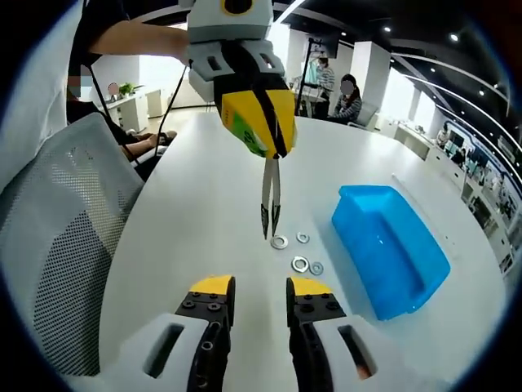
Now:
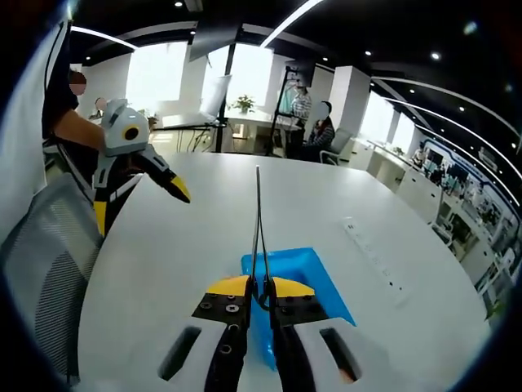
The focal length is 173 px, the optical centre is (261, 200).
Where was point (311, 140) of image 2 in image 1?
[336, 112]
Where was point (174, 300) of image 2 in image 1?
[255, 252]
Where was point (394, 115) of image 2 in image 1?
[415, 93]
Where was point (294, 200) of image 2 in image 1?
[349, 154]
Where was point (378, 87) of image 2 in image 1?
[398, 64]
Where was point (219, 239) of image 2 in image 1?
[291, 182]
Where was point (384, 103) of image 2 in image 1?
[405, 80]
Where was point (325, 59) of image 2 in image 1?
[343, 34]
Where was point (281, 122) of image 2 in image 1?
[307, 94]
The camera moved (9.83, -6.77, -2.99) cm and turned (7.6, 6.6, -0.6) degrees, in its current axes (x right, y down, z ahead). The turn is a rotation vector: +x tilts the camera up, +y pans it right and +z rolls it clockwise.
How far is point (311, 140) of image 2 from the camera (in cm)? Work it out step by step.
Same point in image 1: (336, 112)
Lens distortion: too large to triangulate
Depth ≈ 208.6 cm
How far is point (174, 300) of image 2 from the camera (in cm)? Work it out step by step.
Same point in image 1: (255, 252)
Lens distortion: too large to triangulate
Depth ≈ 19.6 cm
